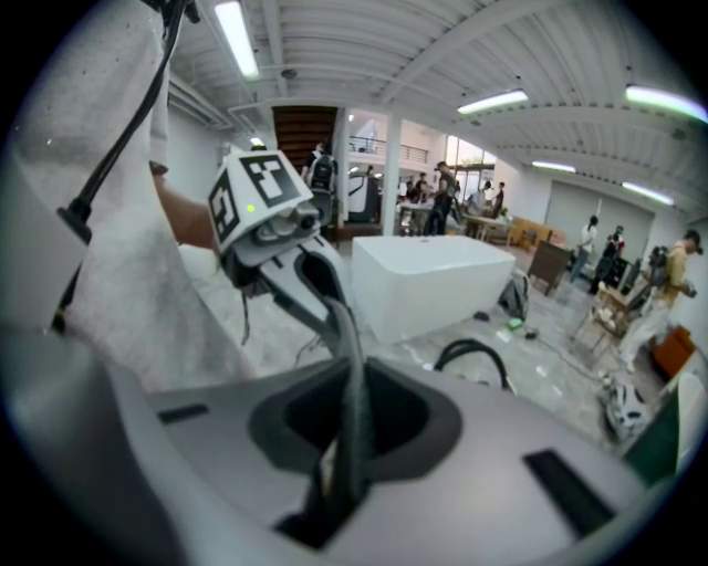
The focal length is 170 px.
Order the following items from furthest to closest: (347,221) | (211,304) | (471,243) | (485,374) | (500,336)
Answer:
1. (347,221)
2. (471,243)
3. (211,304)
4. (500,336)
5. (485,374)

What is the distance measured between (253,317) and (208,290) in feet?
3.152

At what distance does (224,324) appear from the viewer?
1.171 m

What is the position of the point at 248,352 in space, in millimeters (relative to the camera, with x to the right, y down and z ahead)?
(-764, 518, 973)

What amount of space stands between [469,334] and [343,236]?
111.11 inches

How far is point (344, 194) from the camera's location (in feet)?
10.539

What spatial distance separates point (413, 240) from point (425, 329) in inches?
32.48

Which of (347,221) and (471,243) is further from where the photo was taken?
(347,221)

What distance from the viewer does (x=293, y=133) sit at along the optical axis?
2906 mm

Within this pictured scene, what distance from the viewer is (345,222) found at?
139.98 inches

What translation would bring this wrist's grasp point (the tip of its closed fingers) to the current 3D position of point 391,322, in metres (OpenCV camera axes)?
(0.215, 0.234, 0.929)

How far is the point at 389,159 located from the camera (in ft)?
9.673

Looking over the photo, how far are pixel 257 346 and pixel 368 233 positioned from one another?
3033 mm

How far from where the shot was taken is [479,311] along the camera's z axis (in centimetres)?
142.4

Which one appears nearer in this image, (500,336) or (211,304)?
(500,336)

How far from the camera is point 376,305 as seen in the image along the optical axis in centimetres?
113.2

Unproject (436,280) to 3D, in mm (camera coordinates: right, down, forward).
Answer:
(482, 17, 975)

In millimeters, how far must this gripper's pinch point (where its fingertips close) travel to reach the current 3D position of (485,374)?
1298

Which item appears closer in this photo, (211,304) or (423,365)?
(423,365)

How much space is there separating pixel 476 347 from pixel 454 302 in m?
0.523

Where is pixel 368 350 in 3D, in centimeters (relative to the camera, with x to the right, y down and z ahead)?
(7.1, 50.6, 108.6)

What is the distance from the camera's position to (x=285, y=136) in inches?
114.98

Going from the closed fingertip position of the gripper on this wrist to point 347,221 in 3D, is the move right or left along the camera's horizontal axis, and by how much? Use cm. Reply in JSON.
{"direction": "left", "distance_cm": 23.2}

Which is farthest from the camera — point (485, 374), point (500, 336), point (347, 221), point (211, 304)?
point (347, 221)

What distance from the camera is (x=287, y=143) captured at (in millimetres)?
3113

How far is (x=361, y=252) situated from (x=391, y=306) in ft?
1.681

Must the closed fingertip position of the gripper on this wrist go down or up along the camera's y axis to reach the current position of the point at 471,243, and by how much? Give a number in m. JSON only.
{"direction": "up", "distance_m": 0.425}
